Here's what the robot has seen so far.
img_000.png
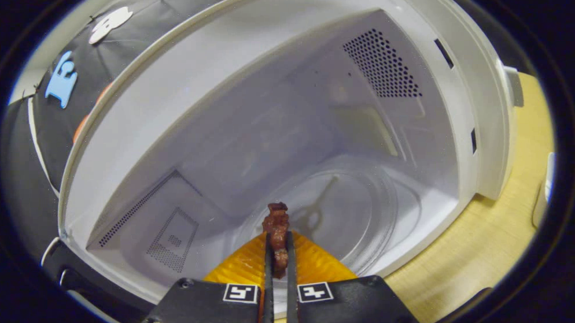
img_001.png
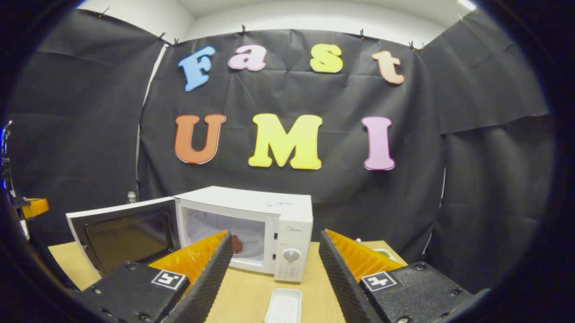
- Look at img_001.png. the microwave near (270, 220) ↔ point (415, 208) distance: 0.819 meters
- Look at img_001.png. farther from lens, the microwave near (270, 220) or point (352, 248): the microwave near (270, 220)
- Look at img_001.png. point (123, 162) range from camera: 0.761 meters
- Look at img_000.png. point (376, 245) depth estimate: 0.144 meters
